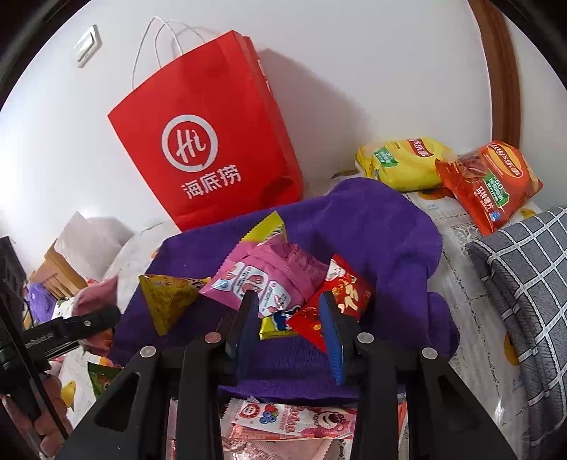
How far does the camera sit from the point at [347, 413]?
Around 10.0 centimetres.
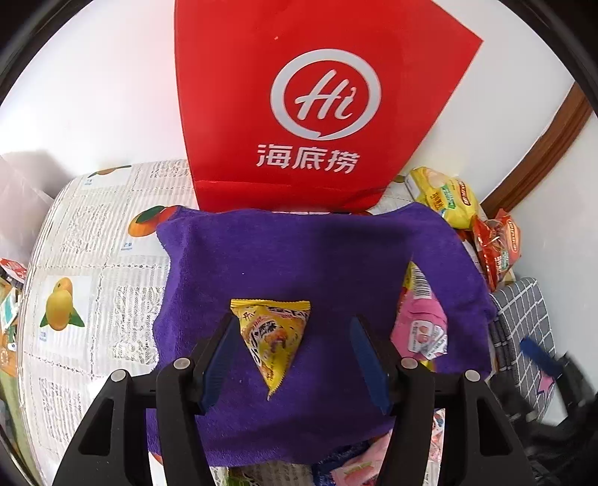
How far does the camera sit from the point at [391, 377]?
Around 6.8 centimetres.
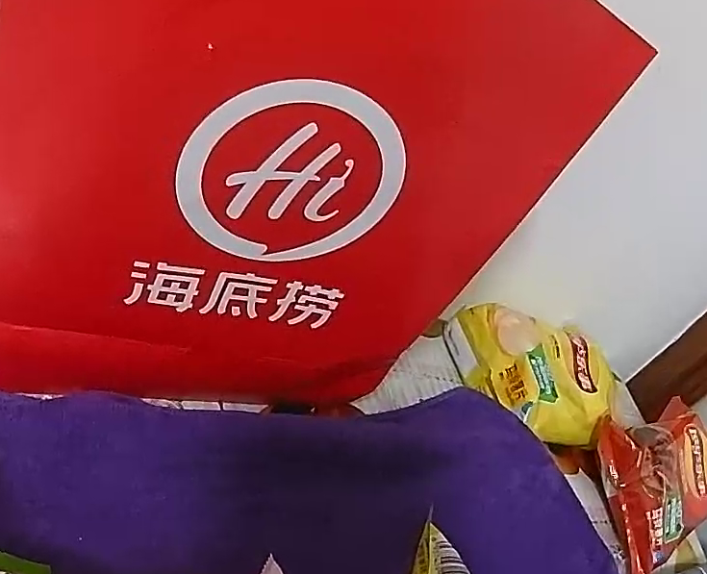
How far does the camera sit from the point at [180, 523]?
Around 23.9 centimetres.
